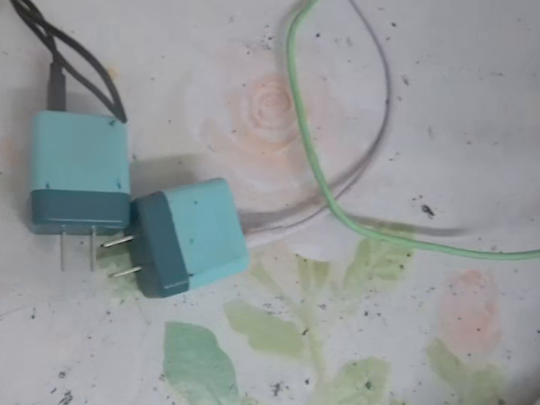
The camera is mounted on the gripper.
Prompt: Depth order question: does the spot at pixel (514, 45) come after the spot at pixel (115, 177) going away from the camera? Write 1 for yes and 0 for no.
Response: 1

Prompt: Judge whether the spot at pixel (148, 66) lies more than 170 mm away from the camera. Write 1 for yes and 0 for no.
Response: 1

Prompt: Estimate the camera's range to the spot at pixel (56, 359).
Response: ~197 mm

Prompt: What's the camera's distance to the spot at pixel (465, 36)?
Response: ~357 mm

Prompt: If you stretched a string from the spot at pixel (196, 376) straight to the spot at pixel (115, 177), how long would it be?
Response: ~95 mm

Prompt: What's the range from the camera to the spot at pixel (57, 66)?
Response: ~205 mm

